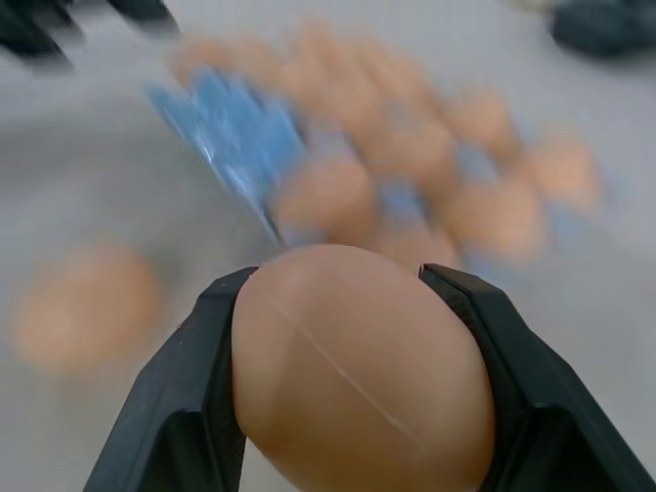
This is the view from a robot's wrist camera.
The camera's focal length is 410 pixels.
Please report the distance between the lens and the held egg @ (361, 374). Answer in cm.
5.8
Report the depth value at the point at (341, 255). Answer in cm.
7.4
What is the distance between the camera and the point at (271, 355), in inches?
2.4
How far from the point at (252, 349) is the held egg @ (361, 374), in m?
0.018
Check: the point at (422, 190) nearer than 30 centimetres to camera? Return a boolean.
true
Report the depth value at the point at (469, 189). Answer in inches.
6.4
